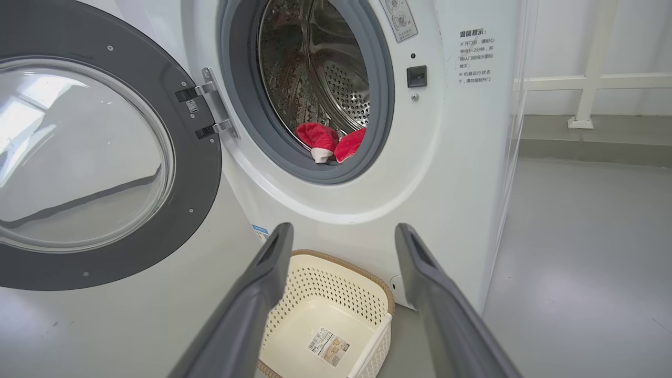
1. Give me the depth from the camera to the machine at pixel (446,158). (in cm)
Around 31.3 cm.
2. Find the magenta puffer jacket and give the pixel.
I can't see the magenta puffer jacket here.
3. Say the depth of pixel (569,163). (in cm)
Around 85.4 cm.
